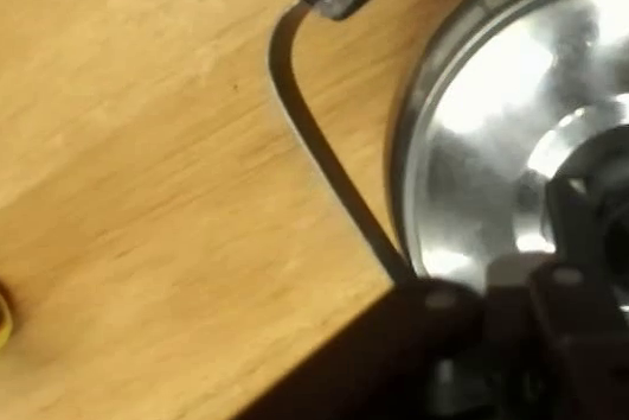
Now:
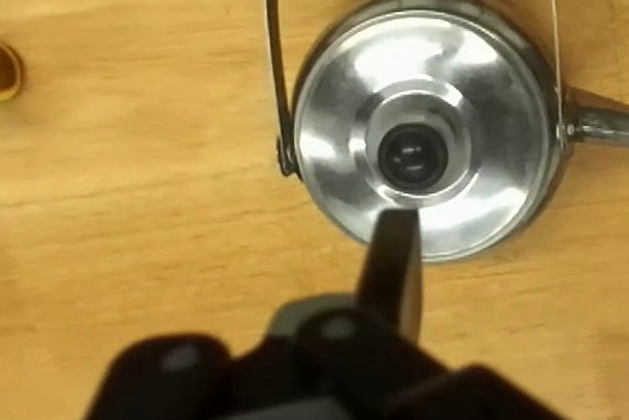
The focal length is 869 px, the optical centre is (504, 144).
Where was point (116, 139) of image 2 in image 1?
[171, 331]
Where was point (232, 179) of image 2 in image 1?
[347, 316]
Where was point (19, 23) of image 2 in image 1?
out of view
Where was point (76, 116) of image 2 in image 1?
[105, 325]
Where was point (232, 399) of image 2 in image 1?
on the gripper
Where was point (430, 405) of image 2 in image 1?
on the gripper
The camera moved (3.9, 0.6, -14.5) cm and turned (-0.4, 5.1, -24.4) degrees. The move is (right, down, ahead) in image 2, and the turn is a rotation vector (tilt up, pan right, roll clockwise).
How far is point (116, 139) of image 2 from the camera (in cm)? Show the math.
Match in image 1: (171, 331)
Lens distortion: small
Without the rotation = (171, 331) rotated by (0.4, -5.1, 24.4) degrees = (32, 155)
Parallax in x = 32 - 116 = -84 px
Pixels from centre = 32 - 504 = -472 px
Depth = (focal length · move right - pixels from centre · move ahead) / parallax = (869 · 3.9 - (-472) · (-14.5)) / (-84) = (3389.1 - 6844) / (-84) = -3454.9 / (-84) = 41.1 cm
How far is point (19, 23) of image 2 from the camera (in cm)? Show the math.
Match in image 1: out of view, so can't triangulate
Estimated depth ≈ 39.9 cm
